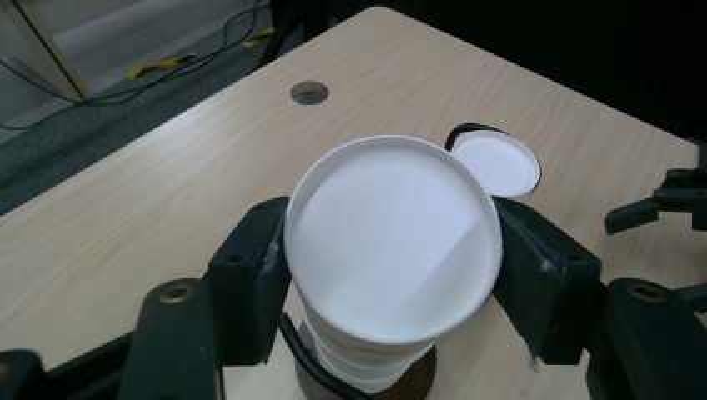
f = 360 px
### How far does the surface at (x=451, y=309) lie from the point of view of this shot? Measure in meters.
About 0.081 m.

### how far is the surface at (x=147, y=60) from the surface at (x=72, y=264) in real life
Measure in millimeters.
About 1526 mm.

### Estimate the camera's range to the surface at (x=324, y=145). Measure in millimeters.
About 411 mm.

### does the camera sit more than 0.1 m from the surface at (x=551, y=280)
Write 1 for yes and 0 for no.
0

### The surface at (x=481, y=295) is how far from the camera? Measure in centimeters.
About 8.1 cm.

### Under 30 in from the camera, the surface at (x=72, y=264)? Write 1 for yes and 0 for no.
1

